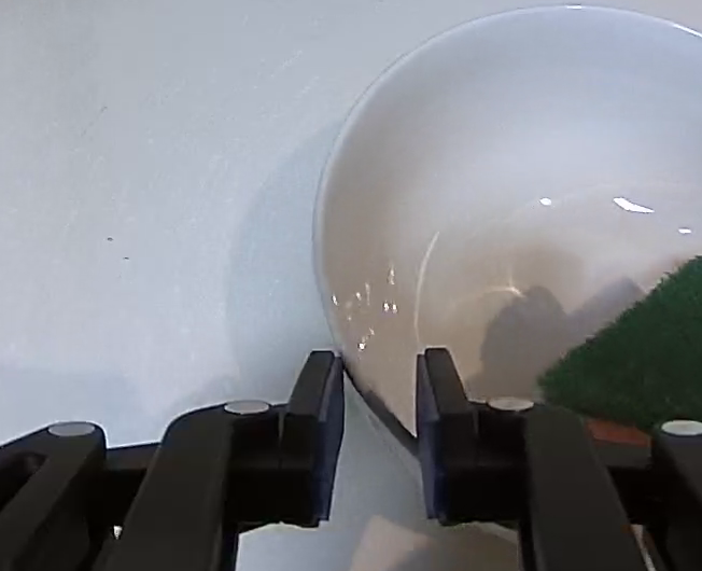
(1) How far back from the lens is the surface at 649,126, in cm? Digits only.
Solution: 19.8
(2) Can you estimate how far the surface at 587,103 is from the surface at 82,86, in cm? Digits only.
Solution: 20.4
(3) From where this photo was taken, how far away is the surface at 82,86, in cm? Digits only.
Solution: 30.5
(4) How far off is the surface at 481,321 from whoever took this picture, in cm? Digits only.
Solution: 19.6
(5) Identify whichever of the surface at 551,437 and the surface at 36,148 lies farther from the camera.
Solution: surface at 36,148
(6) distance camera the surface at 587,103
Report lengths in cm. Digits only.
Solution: 19.7
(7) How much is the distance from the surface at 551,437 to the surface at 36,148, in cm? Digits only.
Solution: 25.5
